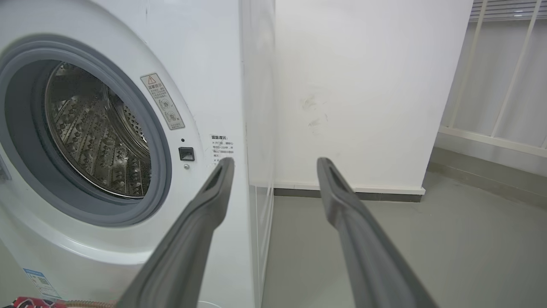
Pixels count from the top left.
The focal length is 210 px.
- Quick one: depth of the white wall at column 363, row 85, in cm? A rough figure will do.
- 82cm
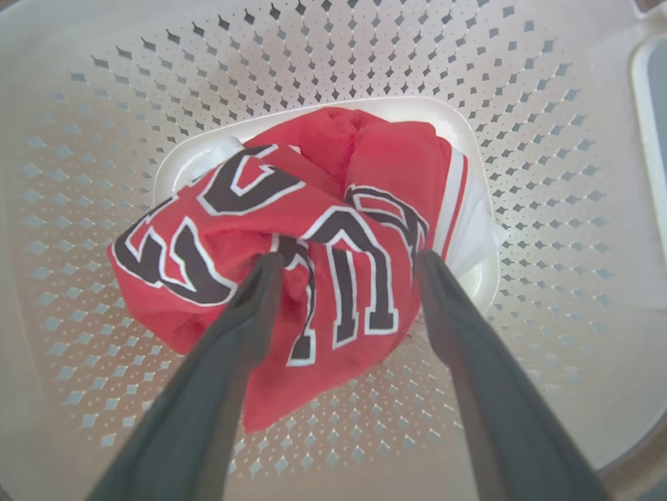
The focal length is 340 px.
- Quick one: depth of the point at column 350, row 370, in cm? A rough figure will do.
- 13cm
